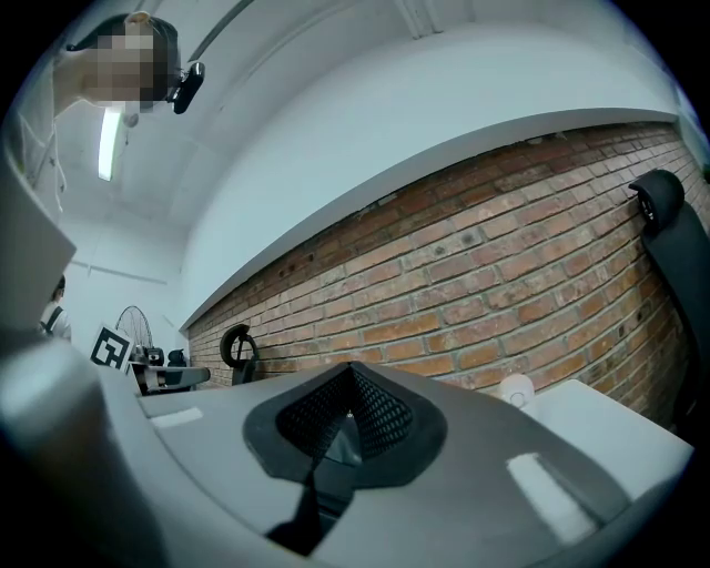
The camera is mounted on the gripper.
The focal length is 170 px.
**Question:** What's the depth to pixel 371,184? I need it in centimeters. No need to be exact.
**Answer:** Approximately 44 centimeters

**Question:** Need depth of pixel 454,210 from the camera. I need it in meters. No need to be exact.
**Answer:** Approximately 0.43 meters

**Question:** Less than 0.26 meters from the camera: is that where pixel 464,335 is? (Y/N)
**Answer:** N

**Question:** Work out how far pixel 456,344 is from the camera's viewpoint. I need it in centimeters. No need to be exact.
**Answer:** Approximately 37 centimeters

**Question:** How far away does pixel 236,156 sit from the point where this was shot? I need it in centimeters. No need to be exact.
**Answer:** Approximately 132 centimeters

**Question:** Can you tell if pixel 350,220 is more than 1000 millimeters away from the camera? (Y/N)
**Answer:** N

